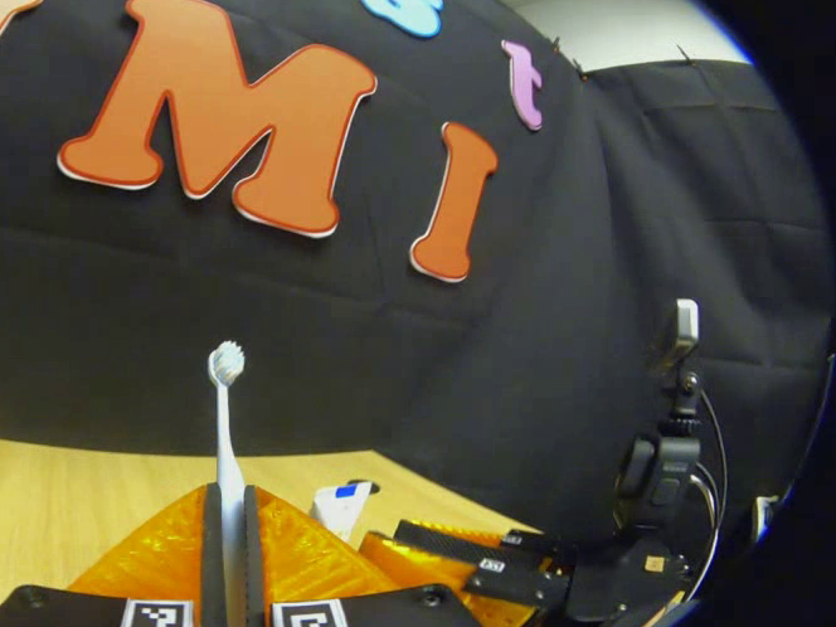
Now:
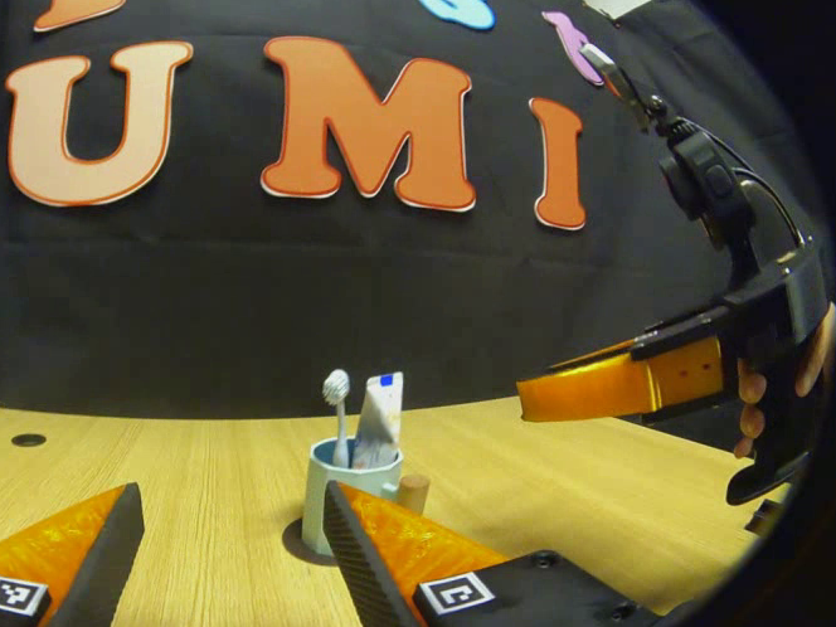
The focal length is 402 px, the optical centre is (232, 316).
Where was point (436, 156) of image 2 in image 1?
[299, 163]
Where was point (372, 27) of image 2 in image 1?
[278, 2]
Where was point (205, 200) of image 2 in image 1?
out of view
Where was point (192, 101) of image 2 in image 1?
[18, 53]
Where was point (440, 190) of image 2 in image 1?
[291, 206]
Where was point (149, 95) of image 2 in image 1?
out of view
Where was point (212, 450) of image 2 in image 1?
out of view
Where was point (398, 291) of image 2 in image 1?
[202, 319]
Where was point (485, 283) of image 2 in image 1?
[321, 324]
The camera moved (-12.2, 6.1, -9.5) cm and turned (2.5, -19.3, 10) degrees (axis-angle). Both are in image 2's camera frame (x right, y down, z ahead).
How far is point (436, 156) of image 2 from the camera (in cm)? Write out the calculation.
In image 1: (299, 163)
Lens distortion: too large to triangulate
Depth ≈ 53.4 cm
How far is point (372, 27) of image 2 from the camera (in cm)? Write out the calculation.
In image 1: (278, 2)
Lens distortion: too large to triangulate
Depth ≈ 47.0 cm
